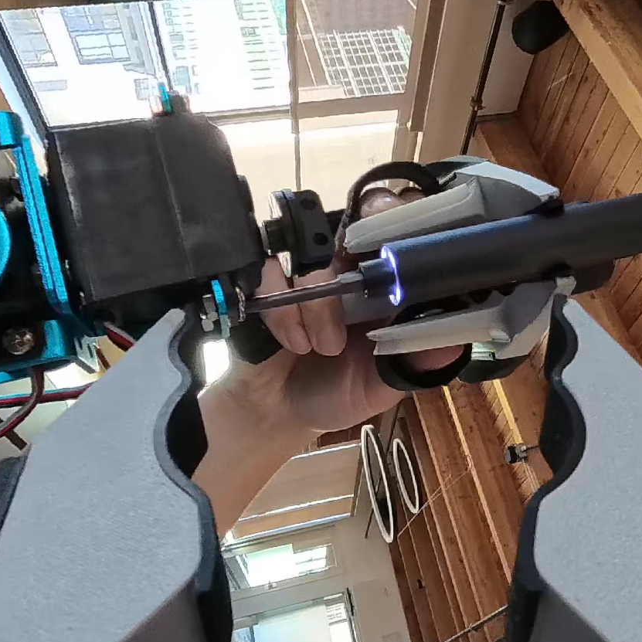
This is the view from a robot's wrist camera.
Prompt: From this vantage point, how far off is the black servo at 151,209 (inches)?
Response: 5.7 in

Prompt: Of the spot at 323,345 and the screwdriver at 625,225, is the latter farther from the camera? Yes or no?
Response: no

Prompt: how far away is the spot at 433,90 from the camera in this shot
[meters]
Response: 4.071 m

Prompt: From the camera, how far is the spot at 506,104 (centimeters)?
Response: 424.6 cm

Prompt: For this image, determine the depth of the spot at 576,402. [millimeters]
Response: 95 mm

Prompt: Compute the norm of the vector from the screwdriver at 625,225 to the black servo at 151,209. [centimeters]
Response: 12.1 cm

